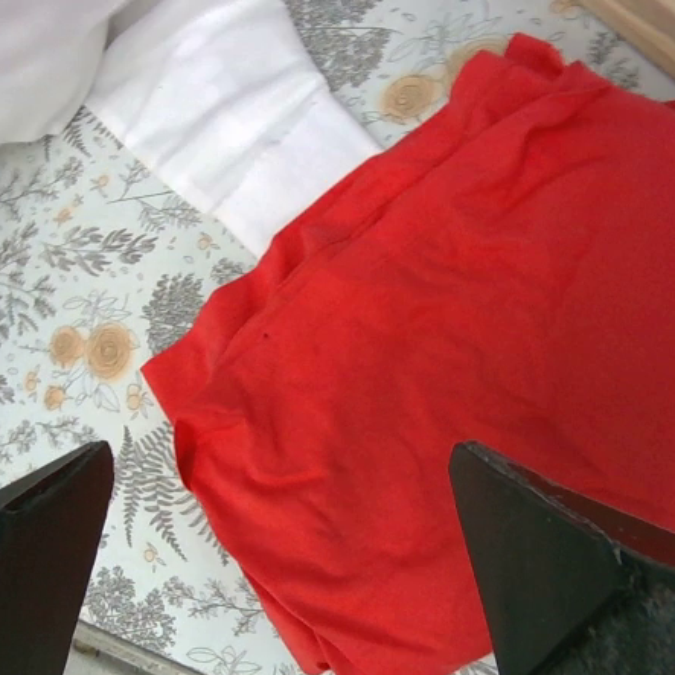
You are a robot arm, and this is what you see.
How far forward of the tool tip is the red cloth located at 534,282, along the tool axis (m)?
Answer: 0.134m ahead.
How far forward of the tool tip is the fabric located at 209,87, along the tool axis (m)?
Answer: 0.326m ahead.
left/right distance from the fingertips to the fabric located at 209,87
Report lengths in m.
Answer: Should be 0.051m left.
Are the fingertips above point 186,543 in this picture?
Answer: Yes.
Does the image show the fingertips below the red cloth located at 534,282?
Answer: Yes.
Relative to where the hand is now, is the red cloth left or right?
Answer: Pretty sure it's right.
